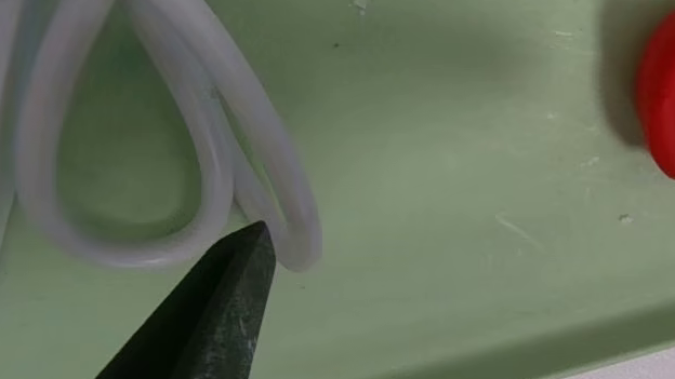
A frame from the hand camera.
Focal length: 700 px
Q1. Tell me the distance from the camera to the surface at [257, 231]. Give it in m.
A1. 0.123

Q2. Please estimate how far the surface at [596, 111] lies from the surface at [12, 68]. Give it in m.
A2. 0.124

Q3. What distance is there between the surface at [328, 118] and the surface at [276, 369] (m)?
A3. 0.067

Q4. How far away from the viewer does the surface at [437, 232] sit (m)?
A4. 0.176

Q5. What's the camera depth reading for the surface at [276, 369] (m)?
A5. 0.183

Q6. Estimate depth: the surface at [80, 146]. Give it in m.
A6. 0.159

